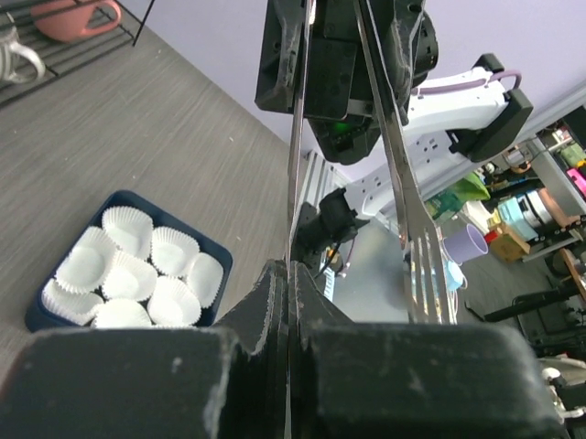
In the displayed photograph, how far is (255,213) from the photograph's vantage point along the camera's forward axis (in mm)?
684

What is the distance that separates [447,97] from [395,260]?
0.594 metres

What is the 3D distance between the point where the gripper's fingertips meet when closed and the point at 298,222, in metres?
0.595

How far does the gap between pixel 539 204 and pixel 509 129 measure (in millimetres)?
4116

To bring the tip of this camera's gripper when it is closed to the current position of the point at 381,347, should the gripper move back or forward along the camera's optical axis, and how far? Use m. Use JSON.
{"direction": "back", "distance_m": 0.116}

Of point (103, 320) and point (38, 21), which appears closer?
point (103, 320)

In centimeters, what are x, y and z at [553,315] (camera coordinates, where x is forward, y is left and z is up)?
(324.4, -237.0, -86.4)

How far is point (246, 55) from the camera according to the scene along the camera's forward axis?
791 mm

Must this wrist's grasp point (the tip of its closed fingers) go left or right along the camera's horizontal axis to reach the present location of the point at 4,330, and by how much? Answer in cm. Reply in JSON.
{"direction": "left", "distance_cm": 28.3}

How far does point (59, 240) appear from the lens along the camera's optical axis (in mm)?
428

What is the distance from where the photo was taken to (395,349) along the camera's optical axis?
0.107 ft

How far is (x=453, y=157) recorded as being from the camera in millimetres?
542

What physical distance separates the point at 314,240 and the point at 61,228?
416mm

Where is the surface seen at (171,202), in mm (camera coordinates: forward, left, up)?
(567, 193, 30)

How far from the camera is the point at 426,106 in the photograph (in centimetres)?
41.0

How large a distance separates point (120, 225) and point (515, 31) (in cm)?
77.3

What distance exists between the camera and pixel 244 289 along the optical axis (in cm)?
57.6

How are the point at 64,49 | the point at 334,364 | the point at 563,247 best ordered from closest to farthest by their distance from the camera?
the point at 334,364 < the point at 64,49 < the point at 563,247

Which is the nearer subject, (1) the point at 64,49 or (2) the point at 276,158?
(1) the point at 64,49

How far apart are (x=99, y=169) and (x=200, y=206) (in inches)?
6.28

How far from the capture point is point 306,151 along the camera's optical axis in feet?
3.114

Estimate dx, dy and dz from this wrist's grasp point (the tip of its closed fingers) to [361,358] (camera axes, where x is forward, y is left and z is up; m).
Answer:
(-0.117, -0.009, 0.006)

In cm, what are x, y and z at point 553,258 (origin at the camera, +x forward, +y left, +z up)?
(400.2, -292.2, -41.6)

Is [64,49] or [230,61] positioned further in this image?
[230,61]

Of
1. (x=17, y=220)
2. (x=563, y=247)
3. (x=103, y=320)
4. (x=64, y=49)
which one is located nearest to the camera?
(x=103, y=320)

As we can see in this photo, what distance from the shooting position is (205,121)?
0.726 meters

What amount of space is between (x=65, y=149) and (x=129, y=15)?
0.405 m
